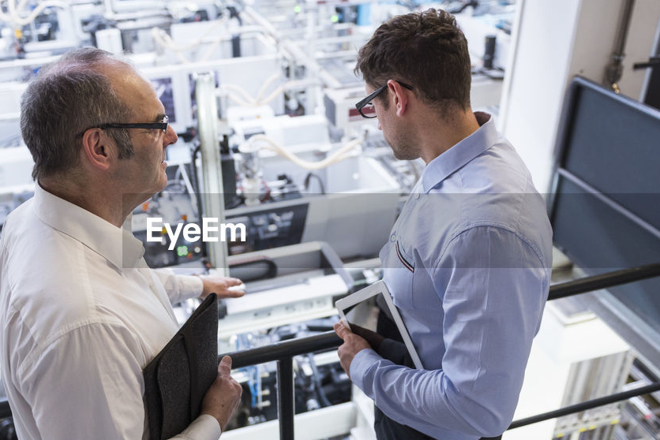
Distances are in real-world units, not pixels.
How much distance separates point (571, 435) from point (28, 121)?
4.26 meters

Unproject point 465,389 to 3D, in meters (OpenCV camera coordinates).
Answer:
(0.23, 0.29, 1.09)

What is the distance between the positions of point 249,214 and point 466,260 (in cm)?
308

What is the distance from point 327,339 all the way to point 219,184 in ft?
6.79

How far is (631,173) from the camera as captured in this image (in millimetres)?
3112

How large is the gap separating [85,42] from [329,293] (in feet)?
22.0

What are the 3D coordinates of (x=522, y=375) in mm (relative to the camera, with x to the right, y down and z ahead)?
(339, 277, 1150)

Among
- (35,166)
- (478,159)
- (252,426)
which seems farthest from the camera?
(252,426)

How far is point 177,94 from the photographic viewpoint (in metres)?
7.10

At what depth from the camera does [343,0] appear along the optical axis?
5316 mm

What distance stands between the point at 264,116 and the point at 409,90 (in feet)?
14.9

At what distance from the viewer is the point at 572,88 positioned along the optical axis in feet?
11.0

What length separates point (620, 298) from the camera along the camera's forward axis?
3362 millimetres

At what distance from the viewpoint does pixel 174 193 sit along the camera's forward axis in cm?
456

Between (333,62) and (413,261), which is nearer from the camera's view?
(413,261)

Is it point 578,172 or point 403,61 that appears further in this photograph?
point 578,172

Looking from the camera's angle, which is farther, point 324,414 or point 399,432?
point 324,414

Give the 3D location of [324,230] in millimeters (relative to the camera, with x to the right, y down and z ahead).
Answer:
(-43, 79, 4671)

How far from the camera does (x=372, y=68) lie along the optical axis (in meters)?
1.28

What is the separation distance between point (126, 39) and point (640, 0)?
651 centimetres

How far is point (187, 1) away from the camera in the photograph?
33.9 feet

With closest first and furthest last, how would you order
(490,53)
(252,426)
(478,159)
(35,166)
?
(35,166) → (478,159) → (252,426) → (490,53)

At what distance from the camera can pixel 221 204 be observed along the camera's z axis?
346 cm
